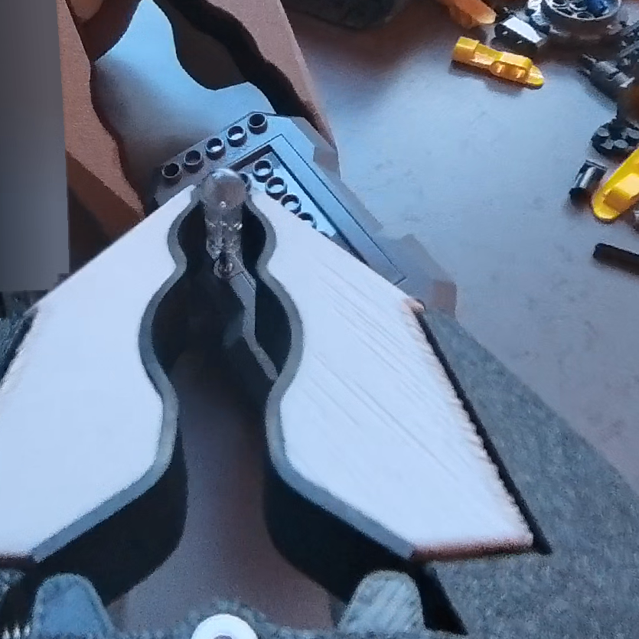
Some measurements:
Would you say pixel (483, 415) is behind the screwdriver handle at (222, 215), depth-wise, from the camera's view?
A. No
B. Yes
A. No
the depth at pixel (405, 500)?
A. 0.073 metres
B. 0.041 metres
A. 0.073 metres
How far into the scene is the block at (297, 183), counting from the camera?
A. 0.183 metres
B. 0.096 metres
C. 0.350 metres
A. 0.183 metres
